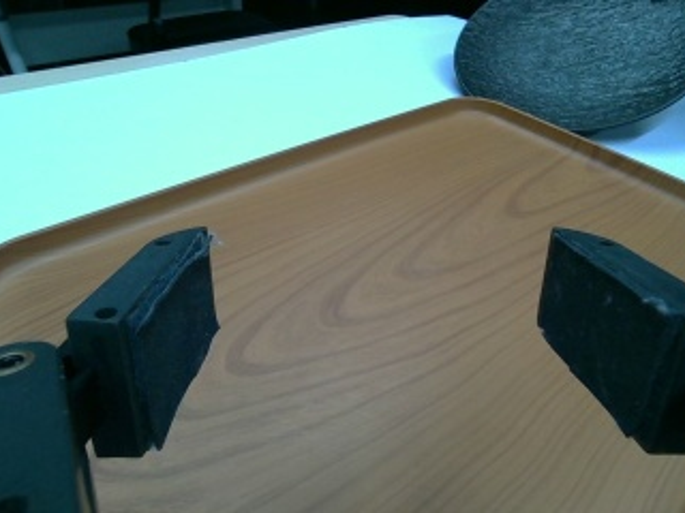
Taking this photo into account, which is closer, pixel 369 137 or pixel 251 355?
pixel 251 355

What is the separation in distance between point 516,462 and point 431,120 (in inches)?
10.86

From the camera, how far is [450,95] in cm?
42.7

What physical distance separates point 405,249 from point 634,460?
0.14 meters

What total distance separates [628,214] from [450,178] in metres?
0.11

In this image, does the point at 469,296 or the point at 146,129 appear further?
the point at 146,129

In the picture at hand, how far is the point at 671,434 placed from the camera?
7.6cm

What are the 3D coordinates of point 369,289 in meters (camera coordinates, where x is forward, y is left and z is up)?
(0.226, -0.013, -0.016)

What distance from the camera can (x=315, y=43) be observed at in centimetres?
51.5

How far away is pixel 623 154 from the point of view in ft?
1.07

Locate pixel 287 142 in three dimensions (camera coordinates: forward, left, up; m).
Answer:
(0.340, 0.040, 0.084)

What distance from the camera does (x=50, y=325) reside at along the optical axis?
0.20 metres

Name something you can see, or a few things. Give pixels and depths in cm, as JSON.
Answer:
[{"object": "plate", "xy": [587, 54], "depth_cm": 41.2}, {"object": "tray", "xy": [409, 214], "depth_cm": 27.4}]

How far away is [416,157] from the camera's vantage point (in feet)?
1.08

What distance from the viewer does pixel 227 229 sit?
0.837 feet

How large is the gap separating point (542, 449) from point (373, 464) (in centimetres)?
6.4

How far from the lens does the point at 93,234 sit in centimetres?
24.2
